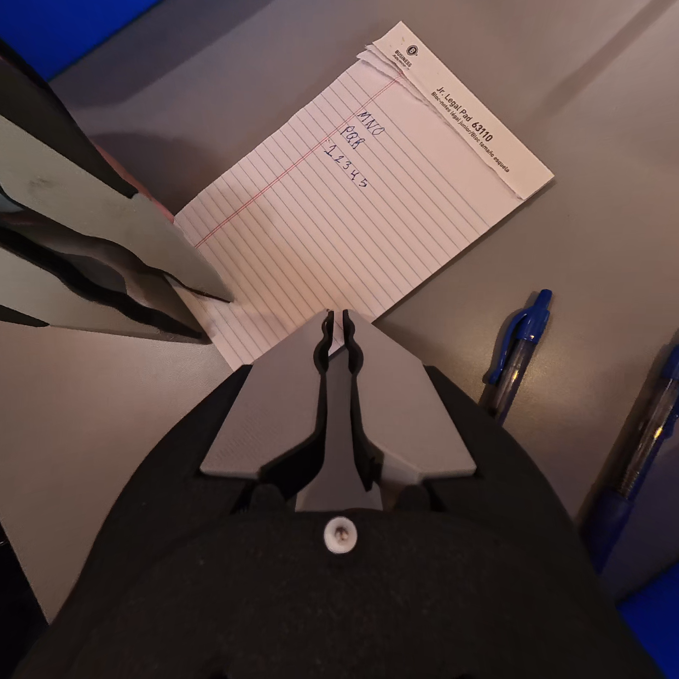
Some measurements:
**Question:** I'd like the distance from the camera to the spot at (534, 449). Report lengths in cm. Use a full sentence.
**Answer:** The spot at (534, 449) is at a depth of 14.8cm.

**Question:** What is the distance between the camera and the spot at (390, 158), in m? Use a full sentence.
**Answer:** The camera is separated from the spot at (390, 158) by 0.166m.

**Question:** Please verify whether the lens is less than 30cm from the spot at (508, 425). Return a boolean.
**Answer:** true

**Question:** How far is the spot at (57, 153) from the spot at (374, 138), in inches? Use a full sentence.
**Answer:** The segment joining the spot at (57, 153) and the spot at (374, 138) has a length of 5.8in.

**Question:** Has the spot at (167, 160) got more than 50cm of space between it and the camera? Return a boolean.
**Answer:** false

